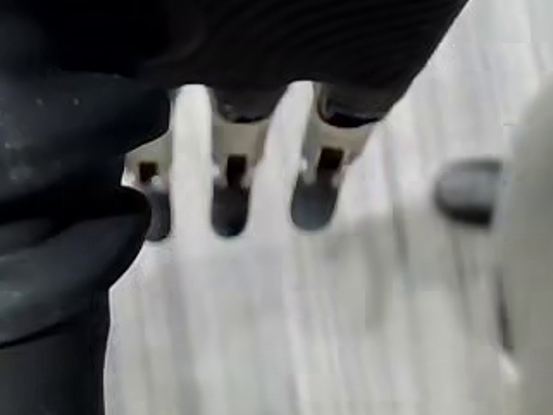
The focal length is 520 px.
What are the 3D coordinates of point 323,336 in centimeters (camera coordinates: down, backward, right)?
(14.1, -57.9, 5.0)

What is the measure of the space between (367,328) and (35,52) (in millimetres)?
558

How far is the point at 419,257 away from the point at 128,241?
0.540 meters

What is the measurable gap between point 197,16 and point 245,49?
0.73 inches

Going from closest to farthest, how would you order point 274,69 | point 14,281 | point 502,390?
point 14,281, point 274,69, point 502,390

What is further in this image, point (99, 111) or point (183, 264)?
point (183, 264)

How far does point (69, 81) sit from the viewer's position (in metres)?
0.053

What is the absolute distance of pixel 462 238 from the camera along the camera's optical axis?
0.573m

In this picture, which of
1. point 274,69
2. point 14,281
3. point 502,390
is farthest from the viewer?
point 502,390

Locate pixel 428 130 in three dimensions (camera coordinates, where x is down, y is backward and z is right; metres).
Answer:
(-0.074, -0.591, 0.146)

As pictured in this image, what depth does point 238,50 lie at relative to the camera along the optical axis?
0.085 metres

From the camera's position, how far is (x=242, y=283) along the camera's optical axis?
0.595m

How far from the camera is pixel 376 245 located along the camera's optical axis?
0.583 metres

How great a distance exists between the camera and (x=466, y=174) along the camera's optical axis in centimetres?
57.5

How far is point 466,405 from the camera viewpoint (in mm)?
554

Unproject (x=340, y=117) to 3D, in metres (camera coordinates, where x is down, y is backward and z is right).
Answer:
(-0.024, -0.156, 0.016)

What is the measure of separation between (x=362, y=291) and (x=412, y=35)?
50.3cm

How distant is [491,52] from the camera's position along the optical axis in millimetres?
593

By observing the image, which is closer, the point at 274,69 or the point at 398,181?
the point at 274,69

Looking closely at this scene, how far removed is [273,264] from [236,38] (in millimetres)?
519

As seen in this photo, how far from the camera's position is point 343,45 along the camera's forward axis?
8.9 cm

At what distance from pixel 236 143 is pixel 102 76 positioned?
0.097m
